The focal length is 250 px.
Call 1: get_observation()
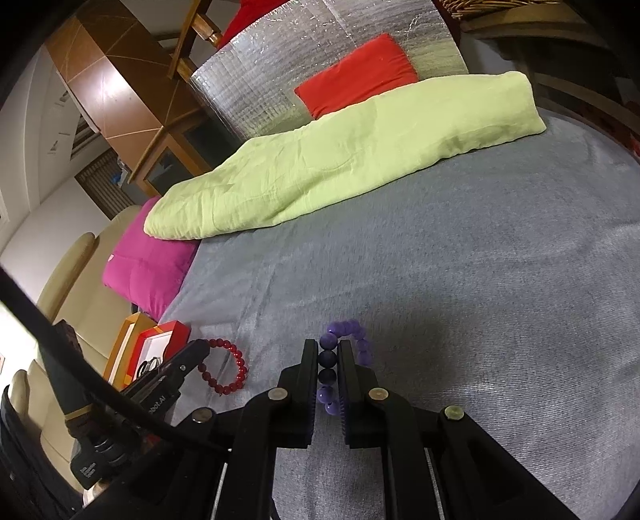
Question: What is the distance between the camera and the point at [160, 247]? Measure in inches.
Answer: approximately 21.9 inches

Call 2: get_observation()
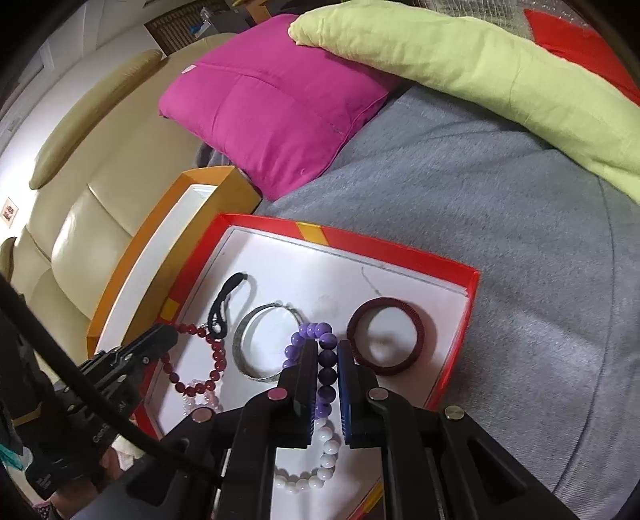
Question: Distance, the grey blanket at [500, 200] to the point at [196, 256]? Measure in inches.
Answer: approximately 12.2 inches

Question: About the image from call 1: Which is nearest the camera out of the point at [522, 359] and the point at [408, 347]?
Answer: the point at [522, 359]

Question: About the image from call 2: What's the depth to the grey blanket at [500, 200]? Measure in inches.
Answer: approximately 6.4 inches

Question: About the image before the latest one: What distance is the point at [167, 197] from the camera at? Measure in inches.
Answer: approximately 21.1 inches

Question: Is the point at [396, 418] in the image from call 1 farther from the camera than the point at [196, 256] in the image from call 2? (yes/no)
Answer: no

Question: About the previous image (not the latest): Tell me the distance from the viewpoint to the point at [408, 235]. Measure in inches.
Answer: approximately 9.8 inches

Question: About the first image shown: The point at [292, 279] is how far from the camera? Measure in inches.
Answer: approximately 12.4 inches

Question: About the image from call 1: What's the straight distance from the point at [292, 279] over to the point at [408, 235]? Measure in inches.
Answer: approximately 6.0 inches

